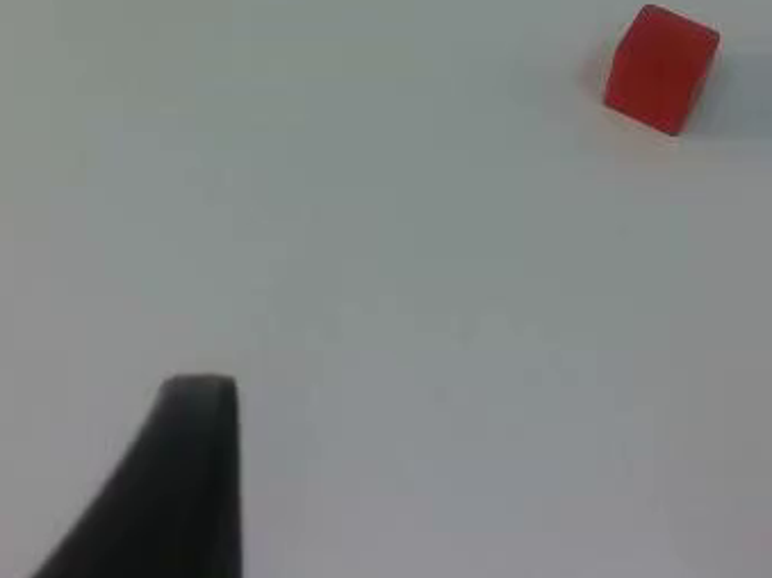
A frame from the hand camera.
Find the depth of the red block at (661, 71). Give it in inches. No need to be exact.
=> Somewhere near 19 inches.
